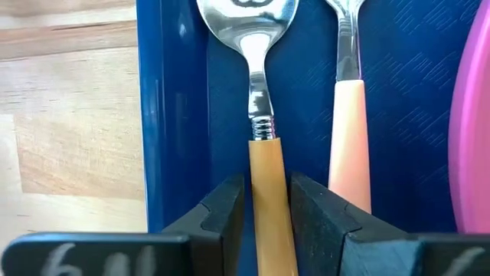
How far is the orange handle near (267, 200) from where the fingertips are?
1.5cm

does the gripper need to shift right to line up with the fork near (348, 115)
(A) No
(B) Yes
(B)

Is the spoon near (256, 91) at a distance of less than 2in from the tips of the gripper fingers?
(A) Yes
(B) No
(A)

